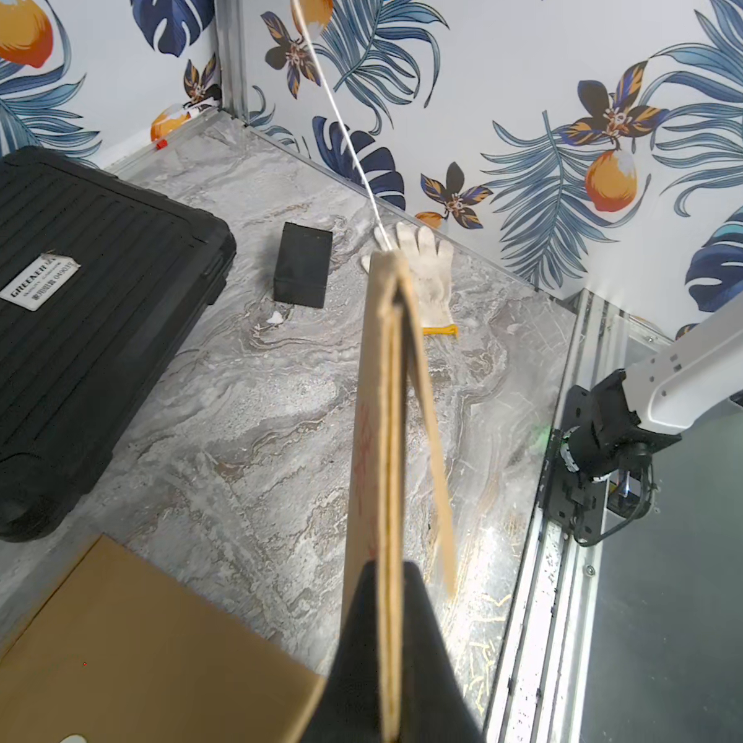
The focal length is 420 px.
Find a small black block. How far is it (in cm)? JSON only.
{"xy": [306, 246], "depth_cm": 58.9}
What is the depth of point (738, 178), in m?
0.530
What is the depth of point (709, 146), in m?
0.521
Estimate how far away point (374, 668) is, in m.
0.065
